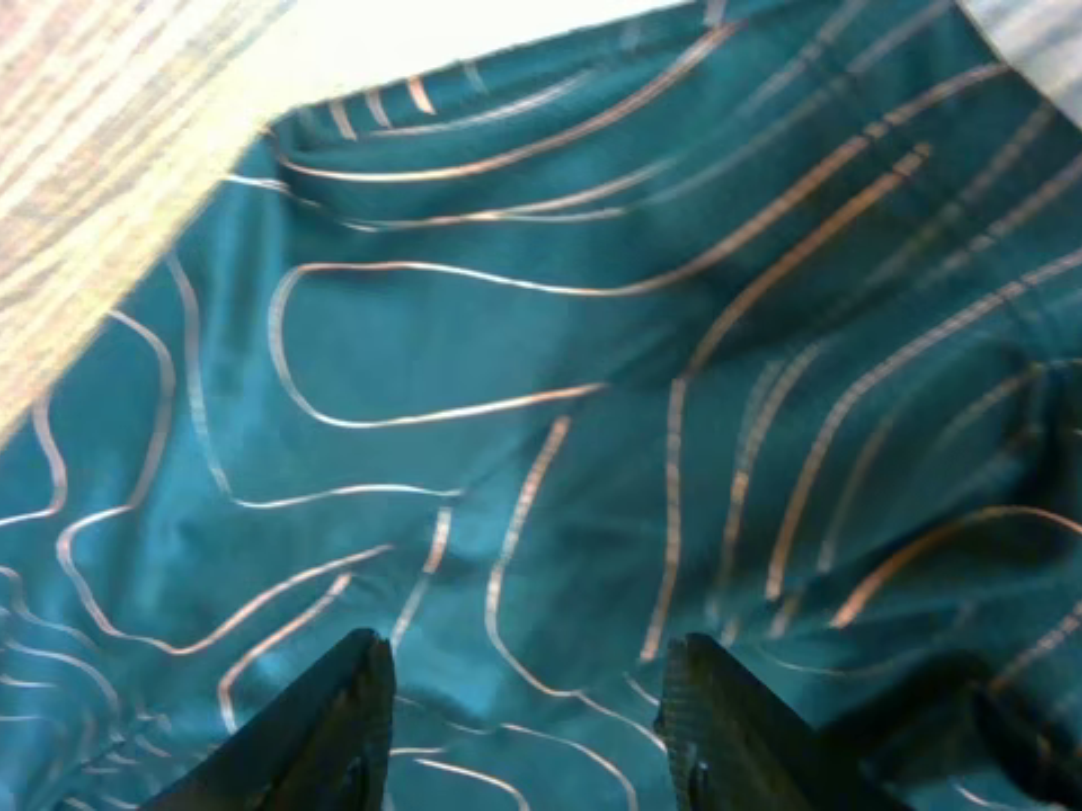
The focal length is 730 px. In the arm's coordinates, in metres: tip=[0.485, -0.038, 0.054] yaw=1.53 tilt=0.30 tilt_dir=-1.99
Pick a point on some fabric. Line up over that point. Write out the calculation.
Fabric: pixel (659, 334)
Going straight down, the gripper lands at: (605, 492)
Error right in the image ≈ 0.009 m
Error up in the image ≈ 0.032 m
Image right, in the arm's axes = (cos(yaw), sin(yaw)) = (cos(1.53), sin(1.53)) = (0.041, 0.999)
Image up, in the arm's axes = (-sin(yaw), cos(yaw)) = (-0.999, 0.041)
Move = error right × image right + error up × image up = 0.009 × (0.041, 0.999) + 0.032 × (-0.999, 0.041) = (-0.032, 0.010) m
New position = tip + move = (0.485, -0.038) + (-0.032, 0.010) = (0.453, -0.028) m
Distance to move = √((-0.032)² + 0.010²) = 0.034 m
Lined up to begin with (within 0.02 m)? 0.034 ≥ 0.02, so no
